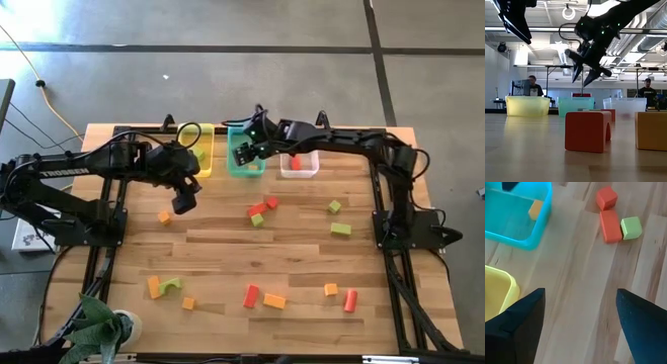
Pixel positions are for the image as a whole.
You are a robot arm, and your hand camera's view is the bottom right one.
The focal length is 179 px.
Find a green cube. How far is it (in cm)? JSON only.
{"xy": [631, 228], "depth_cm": 31.3}
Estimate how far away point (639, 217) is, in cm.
34.9
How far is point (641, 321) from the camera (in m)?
0.08
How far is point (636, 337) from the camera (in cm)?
8.4
